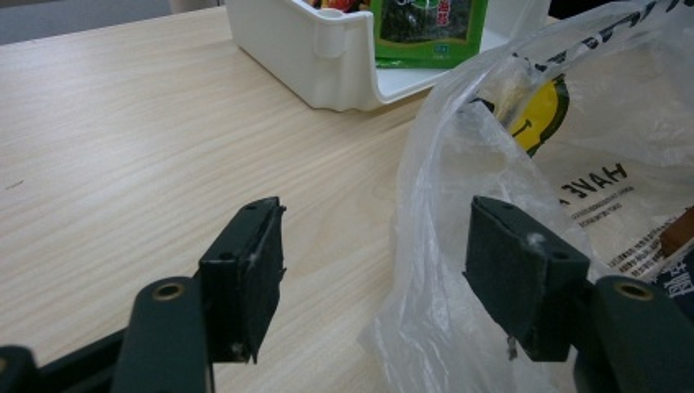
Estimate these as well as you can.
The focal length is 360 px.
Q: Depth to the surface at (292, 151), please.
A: 25.0 centimetres
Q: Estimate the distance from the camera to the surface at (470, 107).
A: 13.7 centimetres
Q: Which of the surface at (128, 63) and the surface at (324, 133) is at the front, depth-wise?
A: the surface at (324, 133)
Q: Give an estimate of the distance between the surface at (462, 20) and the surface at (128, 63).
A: 30.7 centimetres
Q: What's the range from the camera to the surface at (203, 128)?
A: 26.0 centimetres
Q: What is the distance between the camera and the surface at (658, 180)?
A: 24.1 centimetres
